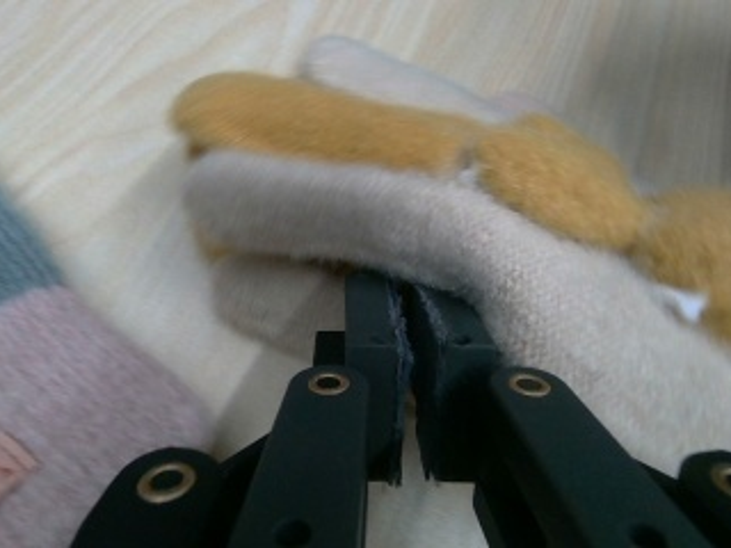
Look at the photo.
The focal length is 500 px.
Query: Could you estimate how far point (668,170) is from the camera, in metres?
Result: approximately 0.164 m
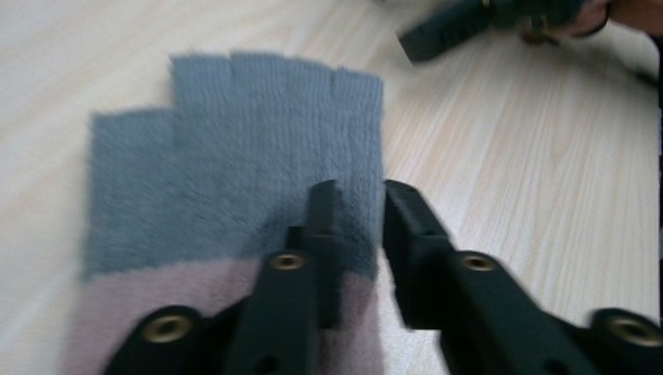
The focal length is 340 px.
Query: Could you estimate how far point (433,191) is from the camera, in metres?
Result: approximately 0.165 m
